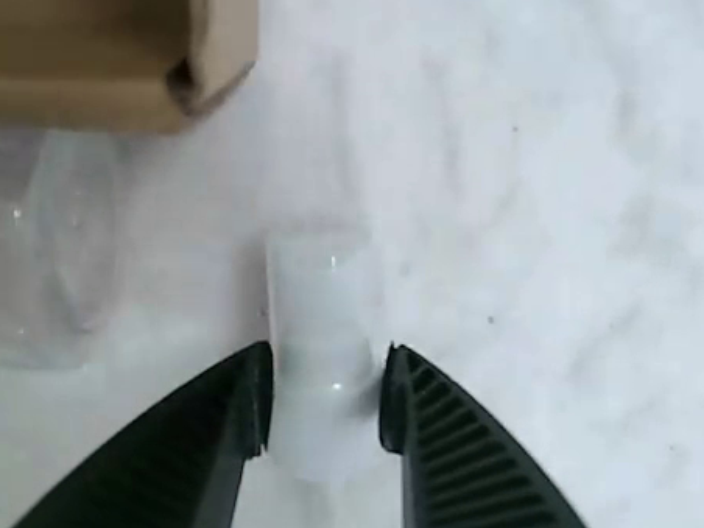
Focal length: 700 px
The distance from the surface at x=81, y=455 to the surface at x=243, y=430 is 5.1 cm.
The surface at x=200, y=218 sits 12.9 cm from the camera.
The surface at x=623, y=53 lies at a distance from the cardboard box seen at x=28, y=14 of about 9.8 cm.
The estimated depth of the surface at x=243, y=430 from the camera is 11.9 cm.
Of the cardboard box seen at x=28, y=14 and the surface at x=81, y=455, the lower depth value goes to the cardboard box seen at x=28, y=14.
